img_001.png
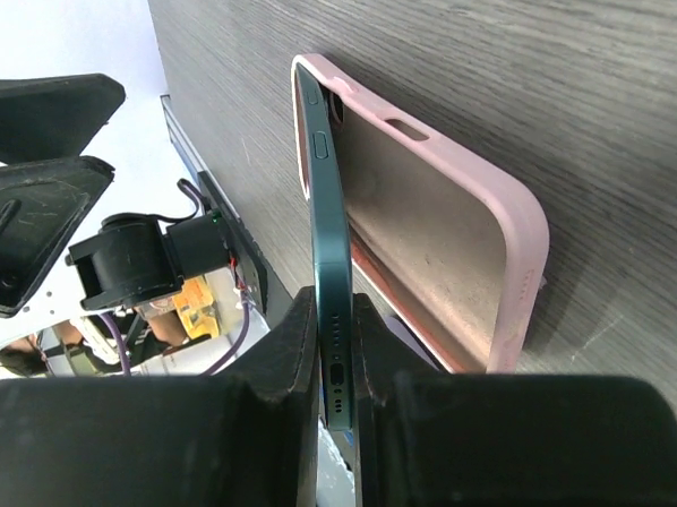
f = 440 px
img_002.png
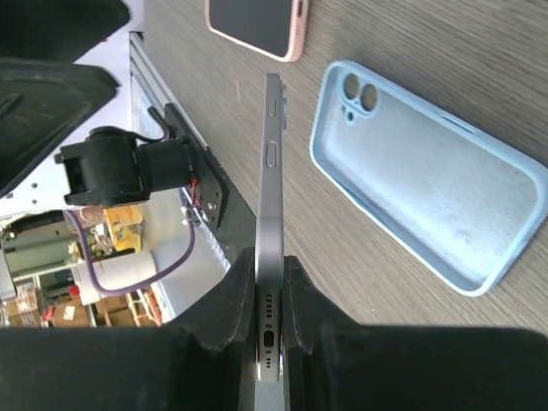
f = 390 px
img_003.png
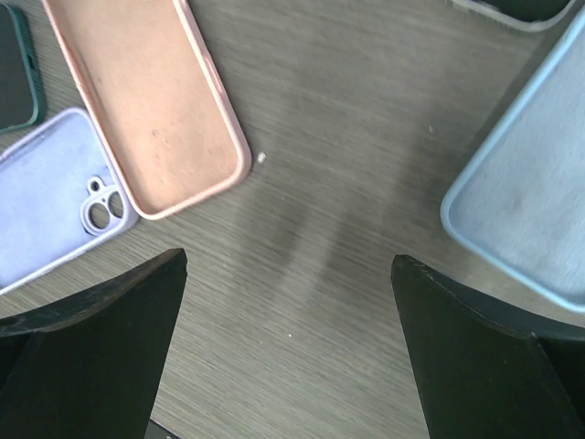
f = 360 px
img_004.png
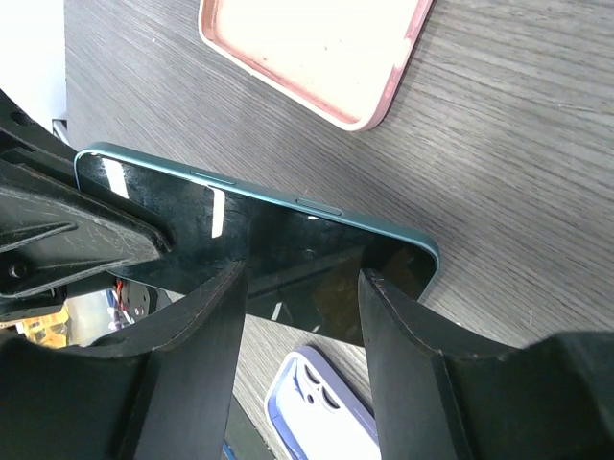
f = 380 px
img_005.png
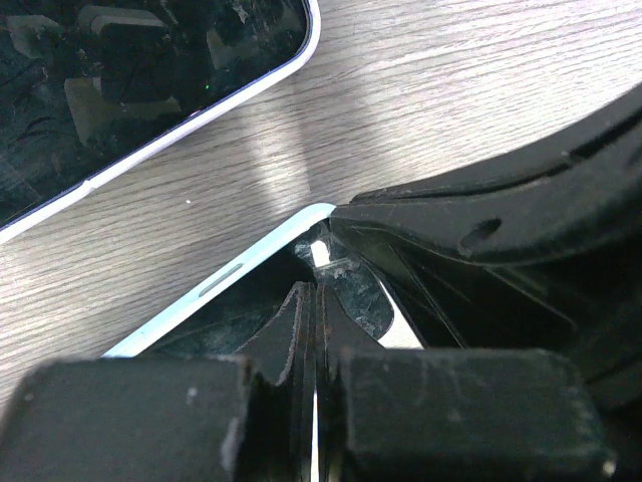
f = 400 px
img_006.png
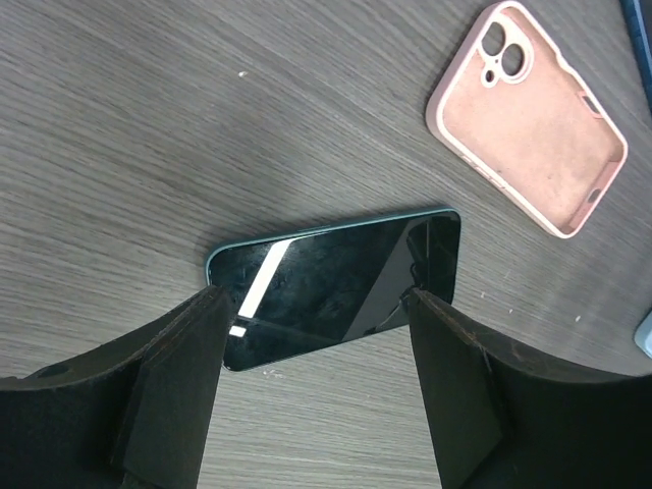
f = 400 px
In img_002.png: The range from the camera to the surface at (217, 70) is 0.414 m.
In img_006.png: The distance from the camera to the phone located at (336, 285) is 0.213 m.
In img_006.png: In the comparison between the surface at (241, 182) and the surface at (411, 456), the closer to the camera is the surface at (241, 182).
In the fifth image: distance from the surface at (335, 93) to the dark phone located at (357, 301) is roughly 0.086 m
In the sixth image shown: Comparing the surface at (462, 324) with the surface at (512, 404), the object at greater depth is the surface at (462, 324).
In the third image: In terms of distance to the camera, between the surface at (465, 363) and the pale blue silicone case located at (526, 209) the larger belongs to the pale blue silicone case located at (526, 209).
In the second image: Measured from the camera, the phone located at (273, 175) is 0.132 m away.
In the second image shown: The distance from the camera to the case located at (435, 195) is 0.209 m.
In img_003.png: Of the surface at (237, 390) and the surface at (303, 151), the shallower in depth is the surface at (303, 151).
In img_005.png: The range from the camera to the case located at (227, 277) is 0.147 m.
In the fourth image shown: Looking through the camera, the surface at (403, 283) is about 0.144 m away.
